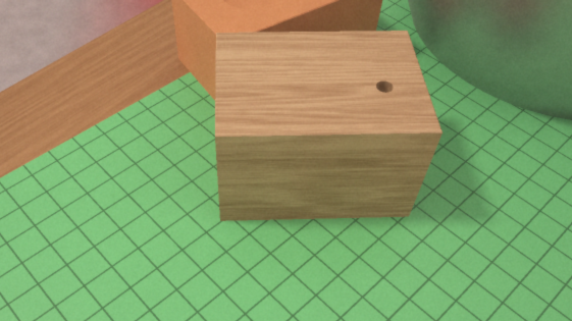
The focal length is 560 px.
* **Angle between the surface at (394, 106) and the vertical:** 90°
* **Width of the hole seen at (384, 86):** 0.7 cm
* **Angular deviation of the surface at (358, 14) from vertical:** 0°
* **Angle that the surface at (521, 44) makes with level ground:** 76°
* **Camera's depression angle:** 49°
